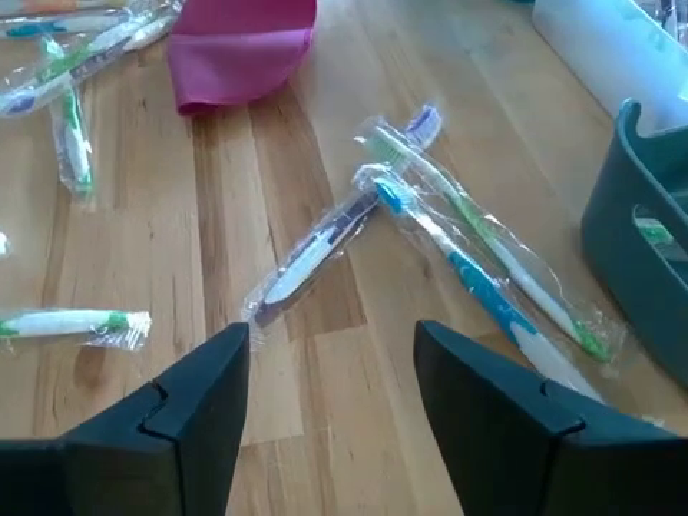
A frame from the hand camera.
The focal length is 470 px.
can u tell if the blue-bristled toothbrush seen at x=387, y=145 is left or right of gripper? right
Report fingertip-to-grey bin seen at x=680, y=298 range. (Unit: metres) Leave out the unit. 0.170
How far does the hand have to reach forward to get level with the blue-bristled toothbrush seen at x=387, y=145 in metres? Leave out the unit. 0.208
